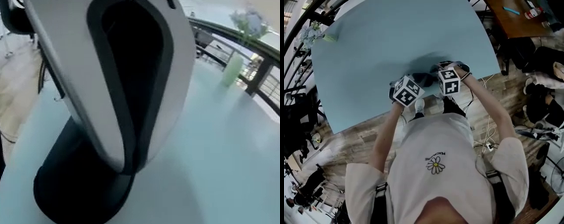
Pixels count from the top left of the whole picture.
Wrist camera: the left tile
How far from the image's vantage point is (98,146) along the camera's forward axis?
0.249 feet

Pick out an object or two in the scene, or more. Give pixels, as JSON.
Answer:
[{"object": "case", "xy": [76, 188]}]

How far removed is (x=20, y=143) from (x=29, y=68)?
2.470 m

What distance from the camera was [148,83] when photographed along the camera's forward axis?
9.6cm

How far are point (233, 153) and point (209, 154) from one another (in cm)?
6.6

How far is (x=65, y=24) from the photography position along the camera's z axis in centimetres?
7.0

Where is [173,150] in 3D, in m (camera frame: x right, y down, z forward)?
(0.048, 0.052, 0.208)

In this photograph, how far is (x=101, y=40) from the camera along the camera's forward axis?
0.077 meters

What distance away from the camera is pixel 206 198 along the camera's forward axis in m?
0.155

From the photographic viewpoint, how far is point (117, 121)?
0.080 meters

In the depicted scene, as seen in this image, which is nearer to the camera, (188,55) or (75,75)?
(75,75)

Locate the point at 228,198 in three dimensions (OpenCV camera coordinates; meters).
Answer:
(0.121, 0.102, 0.166)

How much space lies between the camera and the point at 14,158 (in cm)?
11.8

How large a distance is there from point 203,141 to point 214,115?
0.428 ft

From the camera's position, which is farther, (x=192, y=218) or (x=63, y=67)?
(x=192, y=218)

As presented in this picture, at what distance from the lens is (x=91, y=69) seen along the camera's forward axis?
7.3 cm

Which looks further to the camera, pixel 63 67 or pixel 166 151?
pixel 166 151
